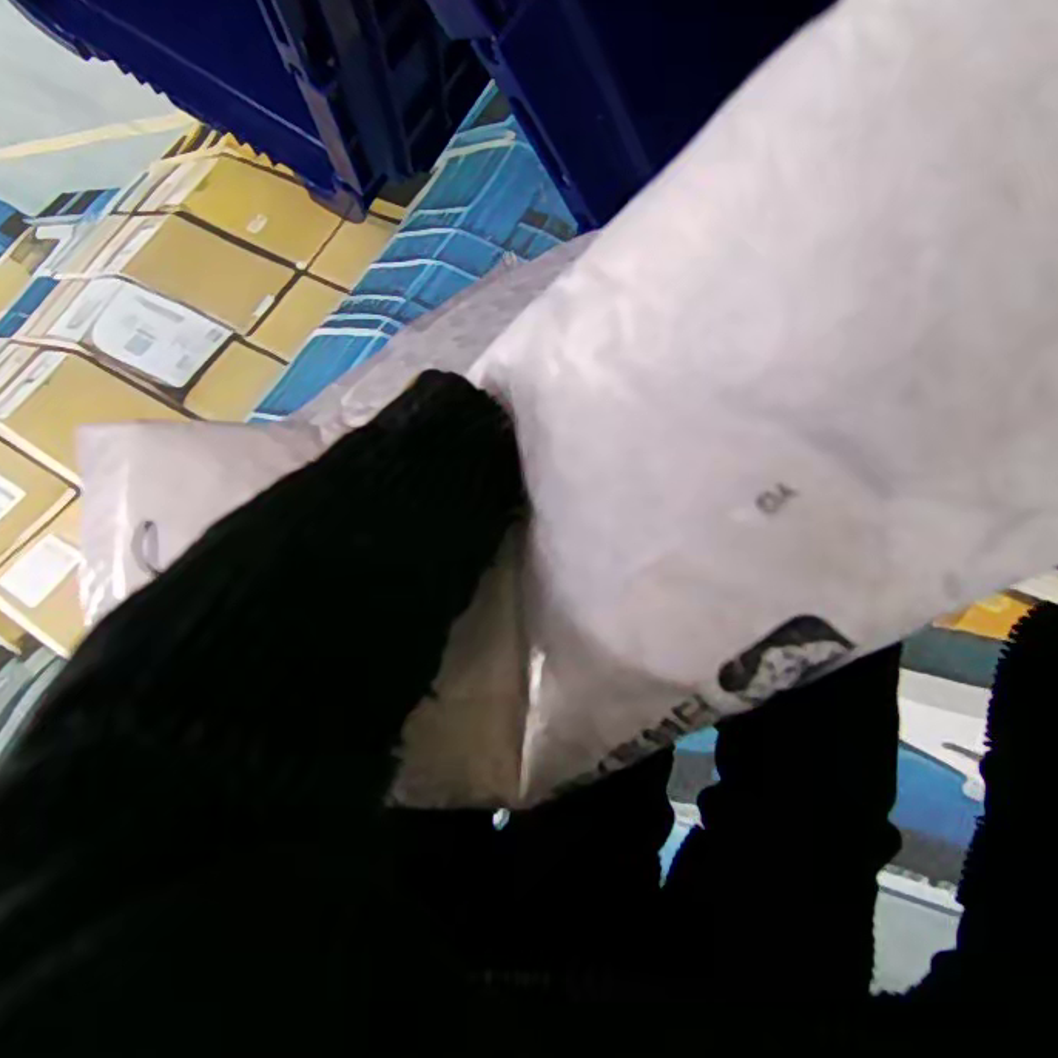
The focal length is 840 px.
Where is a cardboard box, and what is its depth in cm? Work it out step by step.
Location: (310, 299)
Endpoints: (267, 350), (323, 284)
Span in the image = √((323 − 267)² + (350 − 284)²) = 87 px
Actual span ≈ 4.1 cm
Distance from the camera = focal length × actual span / span in the image = 840 × 4.1 / 87 = 39.6 cm
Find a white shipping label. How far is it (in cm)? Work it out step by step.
Location: (50, 562)
Endpoints: (12, 596), (67, 543)
Span in the image = √((67 − 12)² + (596 − 543)²) = 76 px
Actual span ≈ 3.1 cm
Distance from the camera = focal length × actual span / span in the image = 840 × 3.1 / 76 = 34.3 cm
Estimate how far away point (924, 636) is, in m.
0.310
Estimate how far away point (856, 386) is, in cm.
7.9
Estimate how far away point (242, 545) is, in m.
0.071
